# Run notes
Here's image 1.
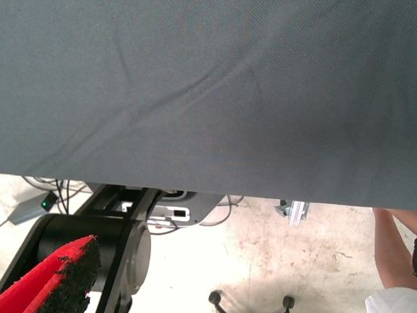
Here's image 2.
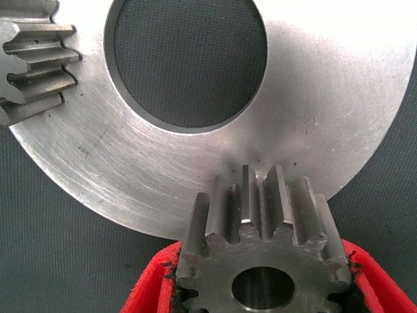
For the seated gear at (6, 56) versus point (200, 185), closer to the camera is the seated gear at (6, 56).
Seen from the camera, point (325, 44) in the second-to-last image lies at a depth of 18 cm.
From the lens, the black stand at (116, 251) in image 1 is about 43 cm away.
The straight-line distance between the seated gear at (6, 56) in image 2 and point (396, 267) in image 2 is 15 cm.
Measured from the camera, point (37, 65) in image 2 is 9 cm away.
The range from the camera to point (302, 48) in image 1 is 18 cm.
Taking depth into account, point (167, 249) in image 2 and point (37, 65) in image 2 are 6 cm apart.
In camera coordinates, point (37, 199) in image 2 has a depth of 13 cm.
